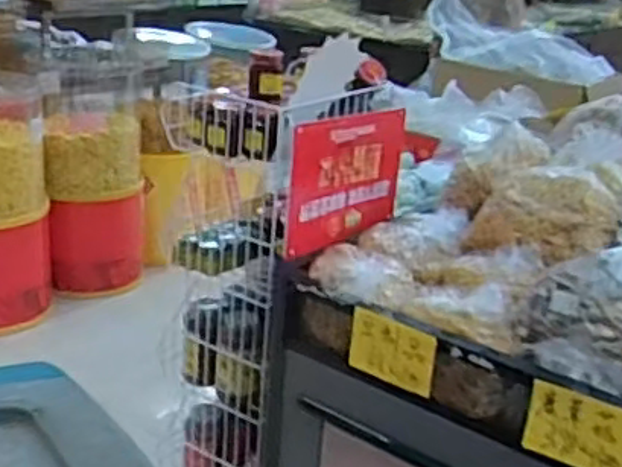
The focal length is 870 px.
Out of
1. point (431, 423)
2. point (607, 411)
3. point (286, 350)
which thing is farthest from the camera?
point (286, 350)

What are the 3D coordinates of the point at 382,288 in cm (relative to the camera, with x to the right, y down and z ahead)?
(11.5, 8.8, 141.3)

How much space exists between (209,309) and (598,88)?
1674 mm

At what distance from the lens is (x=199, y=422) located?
174.7 cm

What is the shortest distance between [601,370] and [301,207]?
579 millimetres

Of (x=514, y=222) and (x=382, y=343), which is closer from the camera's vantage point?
(x=382, y=343)

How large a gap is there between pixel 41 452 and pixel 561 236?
3.352ft

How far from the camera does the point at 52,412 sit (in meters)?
0.763

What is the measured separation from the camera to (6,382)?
2.768ft

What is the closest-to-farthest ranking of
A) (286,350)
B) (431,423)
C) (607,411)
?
(607,411) < (431,423) < (286,350)

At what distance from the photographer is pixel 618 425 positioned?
1.117m

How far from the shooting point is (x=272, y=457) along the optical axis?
5.150ft

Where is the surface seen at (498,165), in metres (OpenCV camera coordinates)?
(0.369, -0.135, 1.726)

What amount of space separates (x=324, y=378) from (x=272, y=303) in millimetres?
170

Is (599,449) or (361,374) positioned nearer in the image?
(599,449)

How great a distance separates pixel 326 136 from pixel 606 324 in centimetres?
59.2

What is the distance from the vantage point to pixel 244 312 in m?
1.611

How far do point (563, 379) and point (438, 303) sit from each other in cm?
22.1

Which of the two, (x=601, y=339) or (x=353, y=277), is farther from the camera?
(x=353, y=277)

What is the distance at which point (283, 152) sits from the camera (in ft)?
4.865

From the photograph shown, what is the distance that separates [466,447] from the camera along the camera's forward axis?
1.232 meters

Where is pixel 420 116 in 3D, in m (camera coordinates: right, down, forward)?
(0.326, -0.349, 2.607)

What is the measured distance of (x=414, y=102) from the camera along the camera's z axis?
2.685 metres
